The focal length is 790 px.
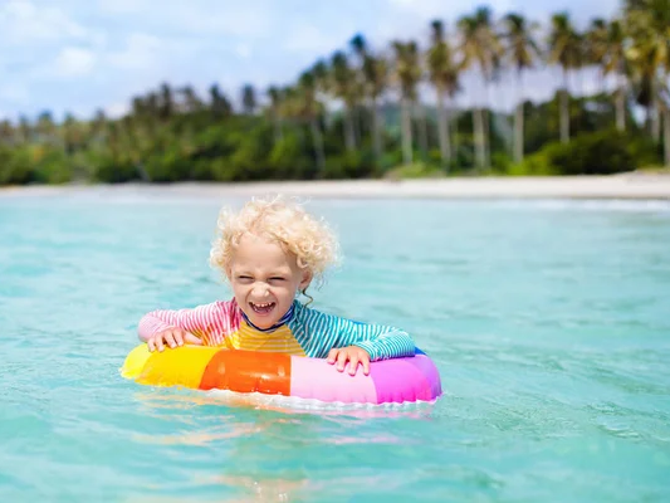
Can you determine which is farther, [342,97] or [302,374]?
[342,97]

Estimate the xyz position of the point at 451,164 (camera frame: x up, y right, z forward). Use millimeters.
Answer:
(4522, 6046, 41180)

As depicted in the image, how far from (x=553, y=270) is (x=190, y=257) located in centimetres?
438

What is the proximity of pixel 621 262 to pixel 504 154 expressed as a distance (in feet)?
121

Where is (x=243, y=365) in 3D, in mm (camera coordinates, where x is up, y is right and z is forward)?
(-454, -366, 3160)

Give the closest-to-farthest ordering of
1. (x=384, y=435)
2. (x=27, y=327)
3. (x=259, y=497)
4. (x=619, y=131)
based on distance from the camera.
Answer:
(x=259, y=497) → (x=384, y=435) → (x=27, y=327) → (x=619, y=131)

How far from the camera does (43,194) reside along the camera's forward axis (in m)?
46.4

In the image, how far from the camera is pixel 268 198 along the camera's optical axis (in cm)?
348

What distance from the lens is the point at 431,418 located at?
10.4 feet

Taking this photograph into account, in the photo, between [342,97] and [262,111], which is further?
[262,111]

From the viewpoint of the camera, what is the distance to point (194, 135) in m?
56.8

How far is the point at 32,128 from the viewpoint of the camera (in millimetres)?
74800

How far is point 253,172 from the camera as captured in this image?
156 ft

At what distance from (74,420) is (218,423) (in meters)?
0.55

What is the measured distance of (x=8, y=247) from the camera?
11.7m

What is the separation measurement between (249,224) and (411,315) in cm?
299

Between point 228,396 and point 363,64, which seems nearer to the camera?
point 228,396

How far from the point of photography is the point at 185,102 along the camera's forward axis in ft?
206

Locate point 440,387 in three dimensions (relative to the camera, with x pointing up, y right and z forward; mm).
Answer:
(-591, 457, 3446)

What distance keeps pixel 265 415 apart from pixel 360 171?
42.5 meters

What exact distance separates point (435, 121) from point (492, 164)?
1712 cm

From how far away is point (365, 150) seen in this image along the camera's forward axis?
160 ft

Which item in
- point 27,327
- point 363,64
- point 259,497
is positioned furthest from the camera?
point 363,64
